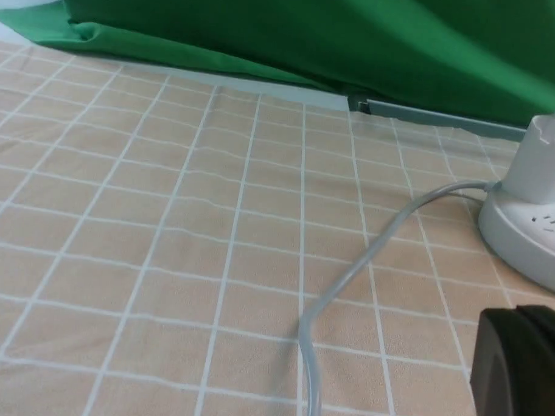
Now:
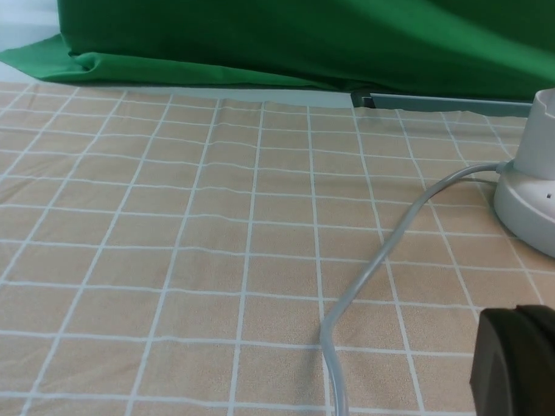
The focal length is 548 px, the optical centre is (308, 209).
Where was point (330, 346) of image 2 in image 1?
[308, 341]
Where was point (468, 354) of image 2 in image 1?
[441, 363]
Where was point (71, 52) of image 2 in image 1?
[70, 20]
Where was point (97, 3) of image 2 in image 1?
out of view
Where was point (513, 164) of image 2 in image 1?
[501, 185]
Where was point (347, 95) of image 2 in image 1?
[344, 98]
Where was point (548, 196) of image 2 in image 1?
[533, 219]
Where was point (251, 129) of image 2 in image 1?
[246, 119]
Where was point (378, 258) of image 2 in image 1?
[362, 260]
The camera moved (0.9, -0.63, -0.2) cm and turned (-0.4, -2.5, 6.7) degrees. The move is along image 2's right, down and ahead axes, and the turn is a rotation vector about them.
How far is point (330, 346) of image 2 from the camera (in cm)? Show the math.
Same point in image 1: (308, 341)
Lens distortion: small
With the camera's turn undone = (308, 341) rotated by (0.4, 2.5, -6.7) degrees = (347, 335)
Disparity in x = 347 - 330 = 17 px
Pixels from centre = 347 - 308 = 39 px
Depth = (focal length * move right - pixels from centre * move ahead) / disparity = (548 * 0.9 - 39 * (-0.2)) / 17 = (493.2 - (-7.8)) / 17 = 501 / 17 = 29.5 cm
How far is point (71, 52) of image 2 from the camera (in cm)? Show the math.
Same point in image 1: (70, 20)
Lens distortion: small
With the camera's turn undone = (70, 20) rotated by (0.4, 2.5, -6.7) degrees = (77, 46)
Disparity in x = 77 - 71 = 6 px, too small to triangulate
Depth ~ 62.1 cm
